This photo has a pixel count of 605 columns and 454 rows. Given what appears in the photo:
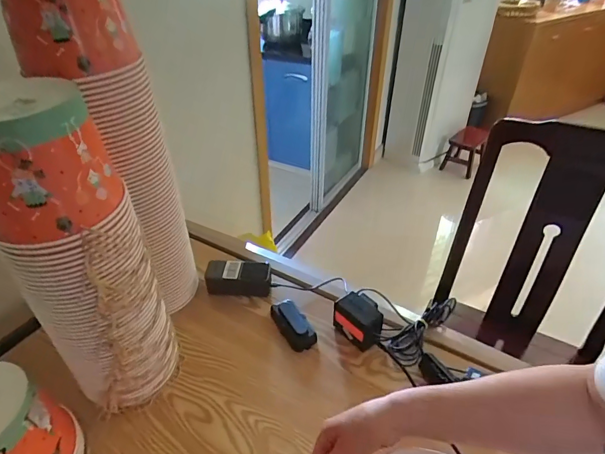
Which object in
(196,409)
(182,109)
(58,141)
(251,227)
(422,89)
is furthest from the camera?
(422,89)

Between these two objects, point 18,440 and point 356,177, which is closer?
point 18,440

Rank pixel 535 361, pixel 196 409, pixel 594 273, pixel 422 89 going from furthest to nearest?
pixel 422 89
pixel 535 361
pixel 594 273
pixel 196 409

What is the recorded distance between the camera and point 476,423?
42.1 cm

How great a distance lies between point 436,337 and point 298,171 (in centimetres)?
229.3

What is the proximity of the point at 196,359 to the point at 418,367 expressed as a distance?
0.382 m

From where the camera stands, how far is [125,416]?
597 millimetres

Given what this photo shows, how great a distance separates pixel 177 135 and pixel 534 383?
1.441 metres

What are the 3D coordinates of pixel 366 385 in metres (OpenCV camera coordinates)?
(0.103, 0.259, 0.654)

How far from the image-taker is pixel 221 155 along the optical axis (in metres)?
1.649

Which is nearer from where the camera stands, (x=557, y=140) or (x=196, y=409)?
(x=196, y=409)

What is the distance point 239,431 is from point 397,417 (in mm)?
270

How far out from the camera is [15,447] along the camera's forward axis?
441 millimetres

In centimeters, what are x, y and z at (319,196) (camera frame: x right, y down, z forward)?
(10.0, -19.1, 246.9)

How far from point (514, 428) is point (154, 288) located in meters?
0.477

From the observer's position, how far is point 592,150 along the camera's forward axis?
3.076 feet

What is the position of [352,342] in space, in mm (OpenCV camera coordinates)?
(88, 205, 713)

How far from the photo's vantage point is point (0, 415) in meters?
0.446

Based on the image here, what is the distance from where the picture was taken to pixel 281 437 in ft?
1.919

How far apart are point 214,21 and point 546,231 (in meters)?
1.154

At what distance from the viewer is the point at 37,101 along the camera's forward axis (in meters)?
0.400

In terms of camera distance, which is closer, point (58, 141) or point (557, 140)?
point (58, 141)

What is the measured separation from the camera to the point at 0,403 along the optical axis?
1.506 ft
